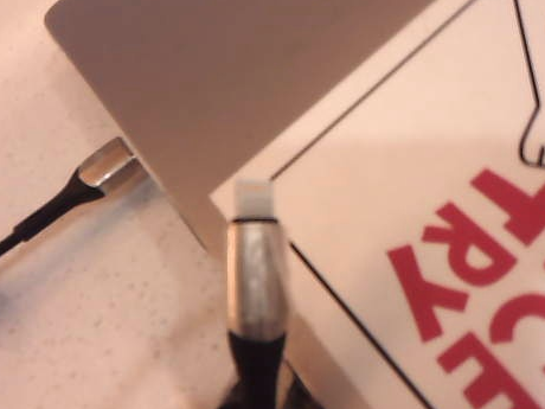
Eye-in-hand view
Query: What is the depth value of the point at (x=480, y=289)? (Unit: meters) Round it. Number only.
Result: 0.09
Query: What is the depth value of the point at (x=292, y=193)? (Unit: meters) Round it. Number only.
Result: 0.12
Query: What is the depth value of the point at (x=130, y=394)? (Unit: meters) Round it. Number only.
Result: 0.14
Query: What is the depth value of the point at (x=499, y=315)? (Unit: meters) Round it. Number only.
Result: 0.09
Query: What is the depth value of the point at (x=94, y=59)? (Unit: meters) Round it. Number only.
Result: 0.18
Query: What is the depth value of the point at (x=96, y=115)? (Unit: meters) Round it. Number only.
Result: 0.20
